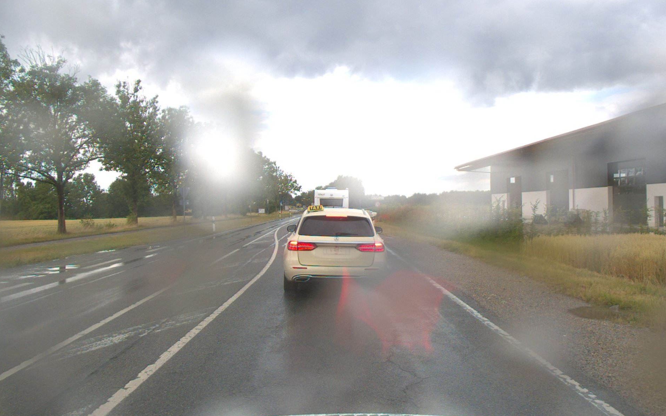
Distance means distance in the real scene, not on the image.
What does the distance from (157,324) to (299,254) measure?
2.73 m

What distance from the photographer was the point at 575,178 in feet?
182

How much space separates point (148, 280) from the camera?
1223cm

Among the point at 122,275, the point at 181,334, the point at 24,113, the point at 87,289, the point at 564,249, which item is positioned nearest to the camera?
the point at 181,334

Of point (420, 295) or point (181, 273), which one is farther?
point (181, 273)

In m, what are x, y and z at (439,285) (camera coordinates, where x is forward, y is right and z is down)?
(11.03, 2.08, 1.45)

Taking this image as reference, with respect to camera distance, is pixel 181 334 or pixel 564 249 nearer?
pixel 181 334

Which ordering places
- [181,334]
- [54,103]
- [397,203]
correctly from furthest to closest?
[397,203]
[54,103]
[181,334]

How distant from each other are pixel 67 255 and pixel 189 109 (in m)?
44.2

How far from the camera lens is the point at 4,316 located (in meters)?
7.13

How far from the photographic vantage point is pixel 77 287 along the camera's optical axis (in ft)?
37.0

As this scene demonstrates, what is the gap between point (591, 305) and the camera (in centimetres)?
1056

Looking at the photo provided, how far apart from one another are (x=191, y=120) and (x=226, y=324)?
59.4m

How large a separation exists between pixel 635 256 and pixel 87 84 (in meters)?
35.9

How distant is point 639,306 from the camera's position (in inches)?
369

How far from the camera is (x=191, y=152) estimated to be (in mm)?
61885

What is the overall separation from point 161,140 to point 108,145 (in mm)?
12847

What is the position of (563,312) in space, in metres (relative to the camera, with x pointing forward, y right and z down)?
(9.42, 3.85, 1.66)

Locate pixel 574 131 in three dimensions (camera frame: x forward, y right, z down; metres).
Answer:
(43.55, 18.68, -5.64)

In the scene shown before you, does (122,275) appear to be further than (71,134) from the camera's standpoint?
No

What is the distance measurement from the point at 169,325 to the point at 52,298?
253 centimetres

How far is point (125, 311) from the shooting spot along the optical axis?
8505 mm

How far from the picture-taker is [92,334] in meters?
6.89
